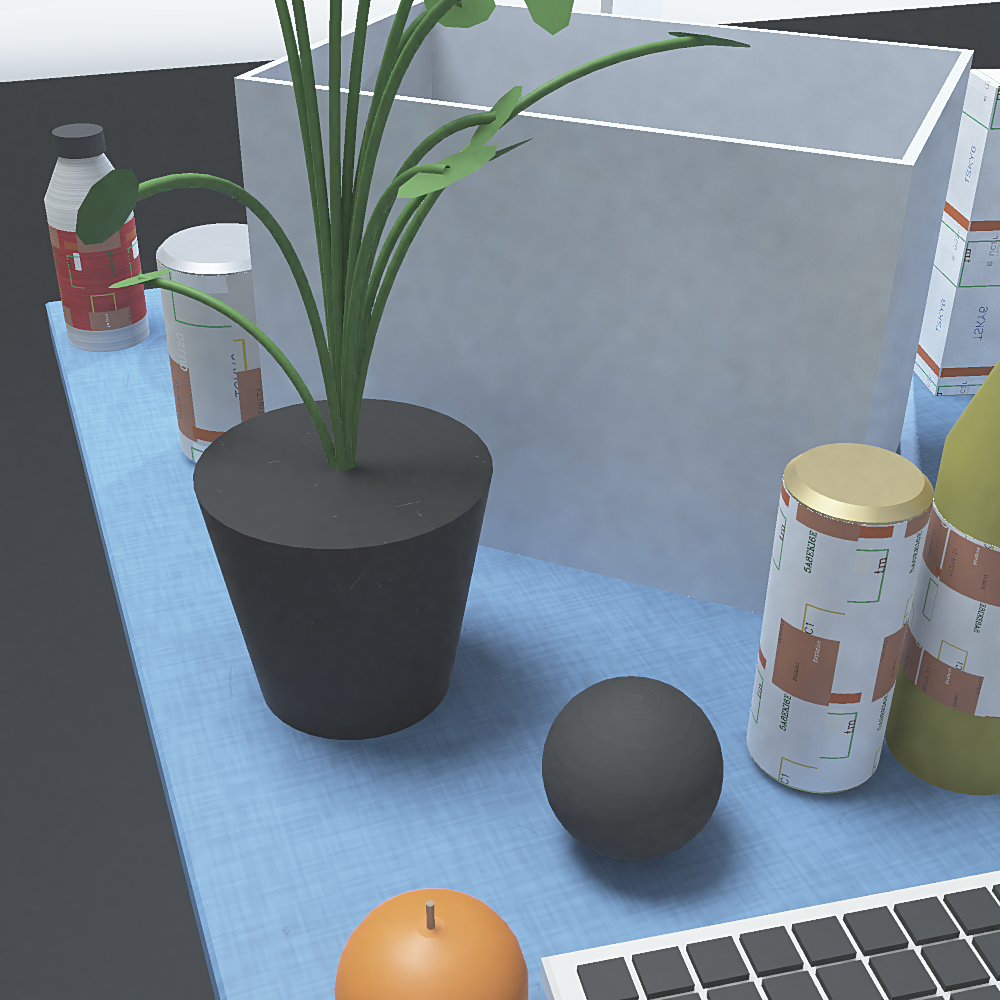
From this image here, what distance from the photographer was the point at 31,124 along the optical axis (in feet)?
14.356

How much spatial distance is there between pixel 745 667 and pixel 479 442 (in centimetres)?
16.0

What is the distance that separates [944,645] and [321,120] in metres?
0.346

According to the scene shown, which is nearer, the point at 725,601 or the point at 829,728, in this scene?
the point at 829,728

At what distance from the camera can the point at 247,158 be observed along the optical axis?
0.627 meters

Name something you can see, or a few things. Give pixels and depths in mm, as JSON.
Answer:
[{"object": "bottle", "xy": [92, 265], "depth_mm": 841}, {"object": "can", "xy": [836, 614], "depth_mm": 485}]

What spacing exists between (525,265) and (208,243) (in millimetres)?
197

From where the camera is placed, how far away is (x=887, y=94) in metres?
0.689

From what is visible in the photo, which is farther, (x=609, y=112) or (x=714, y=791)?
(x=609, y=112)

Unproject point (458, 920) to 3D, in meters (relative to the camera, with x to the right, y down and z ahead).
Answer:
(-0.013, 0.128, 0.410)

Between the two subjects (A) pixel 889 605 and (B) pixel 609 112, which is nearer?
(A) pixel 889 605

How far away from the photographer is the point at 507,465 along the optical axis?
65.4 cm

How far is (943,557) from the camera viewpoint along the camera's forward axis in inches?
19.63

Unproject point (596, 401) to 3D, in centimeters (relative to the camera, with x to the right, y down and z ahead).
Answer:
(4.4, -4.5, 61.6)

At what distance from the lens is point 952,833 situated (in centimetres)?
51.8

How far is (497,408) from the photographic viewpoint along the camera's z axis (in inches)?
25.19

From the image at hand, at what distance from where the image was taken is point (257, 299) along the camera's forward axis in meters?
0.665

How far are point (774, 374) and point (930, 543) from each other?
0.107 meters
